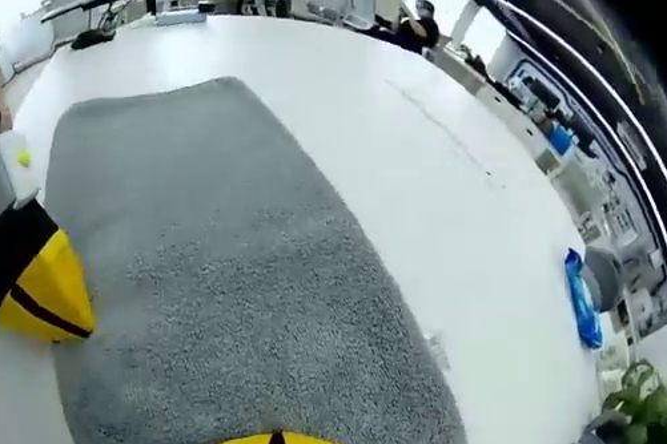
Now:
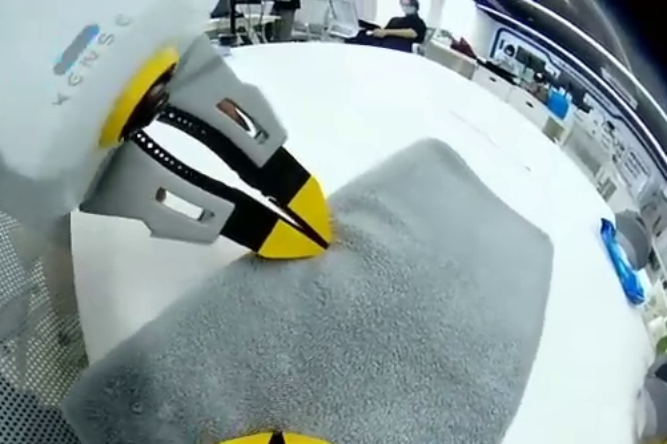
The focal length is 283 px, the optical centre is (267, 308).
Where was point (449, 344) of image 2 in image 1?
[242, 322]
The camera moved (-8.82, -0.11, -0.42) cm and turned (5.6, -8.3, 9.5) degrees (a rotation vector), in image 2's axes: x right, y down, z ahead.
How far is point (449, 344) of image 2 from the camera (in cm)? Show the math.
Same point in image 1: (242, 322)
Lens distortion: too large to triangulate
Depth ≈ 12.8 cm
